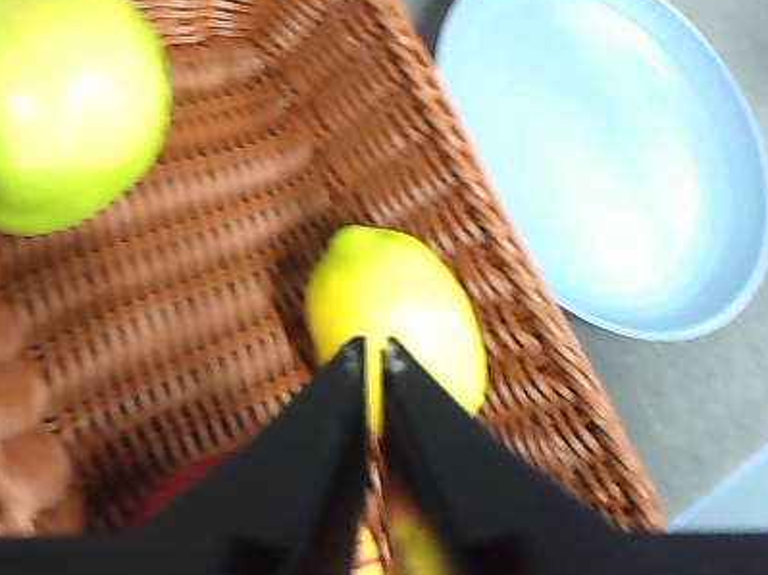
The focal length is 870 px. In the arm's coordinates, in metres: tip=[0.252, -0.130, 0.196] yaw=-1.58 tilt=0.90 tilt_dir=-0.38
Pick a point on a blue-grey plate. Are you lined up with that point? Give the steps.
Blue-grey plate: at (611, 122)
Going straight down, the gripper lands at: (141, 503)
Offset right in the picture ≈ 0.224 m
Offset up in the picture ≈ 0.200 m
Picture right, in the arm's axes = (cos(yaw), sin(yaw)) = (cos(-1.58), sin(-1.58)) = (-0.009, -1.000)
Picture up, in the arm's axes = (-sin(yaw), cos(yaw)) = (1.000, -0.009)
Move = offset right × picture right + offset up × picture up = 0.224 × (-0.009, -1.000) + 0.200 × (1.000, -0.009) = (0.198, -0.226) m
New position = tip + move = (0.252, -0.130) + (0.198, -0.226) = (0.450, -0.356) m
Length of the move = √(0.198² + (-0.226)²) = 0.300 m
Lined up (within 0.02 m)? 0.300 ≥ 0.02, so no
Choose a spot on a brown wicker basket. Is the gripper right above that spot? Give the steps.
Brown wicker basket: at (93, 356)
Going straight down, the gripper lands at: (141, 503)
Offset right in the picture ≈ -0.020 m
Offset up in the picture ≈ 0.044 m
Picture right, in the arm's axes = (cos(yaw), sin(yaw)) = (cos(-1.58), sin(-1.58)) = (-0.009, -1.000)
Picture up, in the arm's axes = (-sin(yaw), cos(yaw)) = (1.000, -0.009)
Move = offset right × picture right + offset up × picture up = -0.020 × (-0.009, -1.000) + 0.044 × (1.000, -0.009) = (0.044, 0.020) m
New position = tip + move = (0.252, -0.130) + (0.044, 0.020) = (0.296, -0.110) m
Length of the move = √(0.044² + 0.020²) = 0.048 m
Lined up (within 0.02 m)? 0.048 ≥ 0.02, so no
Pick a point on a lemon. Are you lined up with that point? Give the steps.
Lemon: at (380, 285)
Going straight down, the gripper lands at: (141, 503)
Offset right in the picture ≈ 0.057 m
Offset up in the picture ≈ 0.062 m
Picture right, in the arm's axes = (cos(yaw), sin(yaw)) = (cos(-1.58), sin(-1.58)) = (-0.009, -1.000)
Picture up, in the arm's axes = (-sin(yaw), cos(yaw)) = (1.000, -0.009)
Move = offset right × picture right + offset up × picture up = 0.057 × (-0.009, -1.000) + 0.062 × (1.000, -0.009) = (0.061, -0.058) m
New position = tip + move = (0.252, -0.130) + (0.061, -0.058) = (0.313, -0.188) m
Length of the move = √(0.061² + (-0.058)²) = 0.084 m
Lined up (within 0.02 m)? 0.084 ≥ 0.02, so no
